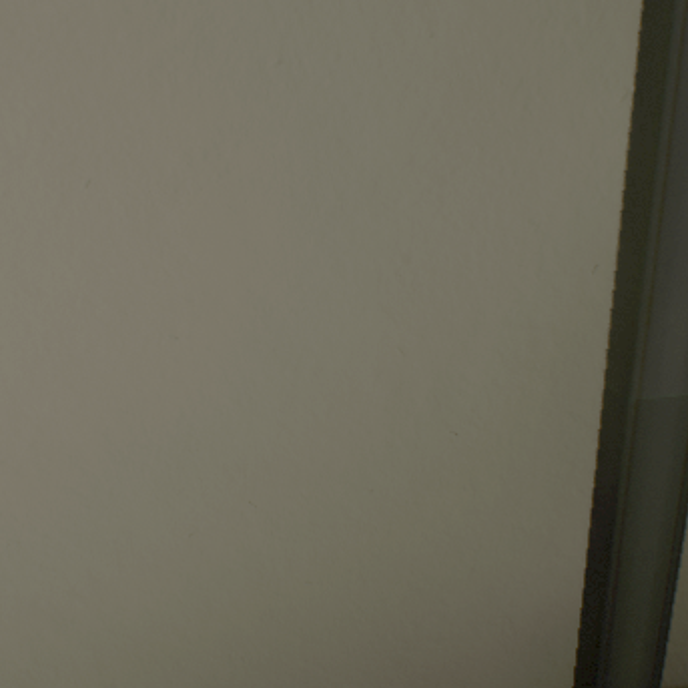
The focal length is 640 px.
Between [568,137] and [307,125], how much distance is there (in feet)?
0.92

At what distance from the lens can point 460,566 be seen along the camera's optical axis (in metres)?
0.89

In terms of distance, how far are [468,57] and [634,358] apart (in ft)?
1.25

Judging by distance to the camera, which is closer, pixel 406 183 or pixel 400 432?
pixel 406 183

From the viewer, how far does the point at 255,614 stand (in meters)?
0.87

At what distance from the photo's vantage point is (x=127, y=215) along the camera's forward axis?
660 millimetres

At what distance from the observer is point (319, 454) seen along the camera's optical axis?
798 mm

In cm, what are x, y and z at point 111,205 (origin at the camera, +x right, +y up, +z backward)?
(-25, 15, -65)

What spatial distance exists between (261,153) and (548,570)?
26.5 inches

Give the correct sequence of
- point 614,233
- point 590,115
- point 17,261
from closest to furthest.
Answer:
point 17,261 < point 590,115 < point 614,233

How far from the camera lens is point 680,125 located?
0.67m

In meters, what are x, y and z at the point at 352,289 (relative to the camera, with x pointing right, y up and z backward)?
(0.01, 0.06, -0.73)

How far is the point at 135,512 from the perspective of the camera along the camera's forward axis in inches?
31.0

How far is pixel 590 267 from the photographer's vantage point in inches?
30.1

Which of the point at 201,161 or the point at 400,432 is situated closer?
the point at 201,161

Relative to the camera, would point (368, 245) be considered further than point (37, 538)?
No

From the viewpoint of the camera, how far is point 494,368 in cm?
79

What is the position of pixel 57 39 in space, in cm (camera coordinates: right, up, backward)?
(-28, 30, -59)

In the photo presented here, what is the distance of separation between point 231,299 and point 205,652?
0.51 meters

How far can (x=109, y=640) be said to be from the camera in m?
0.85

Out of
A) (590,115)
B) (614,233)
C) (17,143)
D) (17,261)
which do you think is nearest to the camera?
(17,143)

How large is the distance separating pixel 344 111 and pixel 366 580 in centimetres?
60

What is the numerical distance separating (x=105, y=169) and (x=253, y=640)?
2.12 ft
